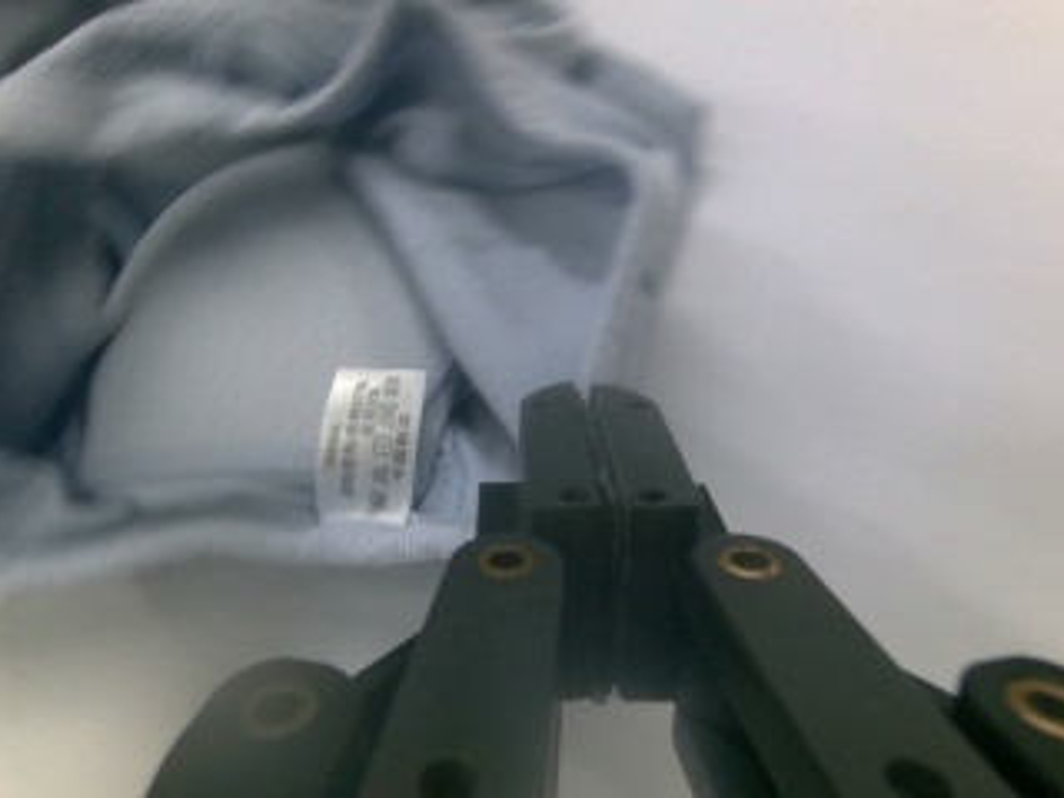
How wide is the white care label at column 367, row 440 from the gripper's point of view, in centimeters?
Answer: Approximately 1.9 cm.
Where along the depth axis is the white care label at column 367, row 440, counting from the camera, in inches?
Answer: Somewhere near 5.6 in.
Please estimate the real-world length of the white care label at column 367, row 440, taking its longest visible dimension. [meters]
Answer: About 0.032 m, I think.
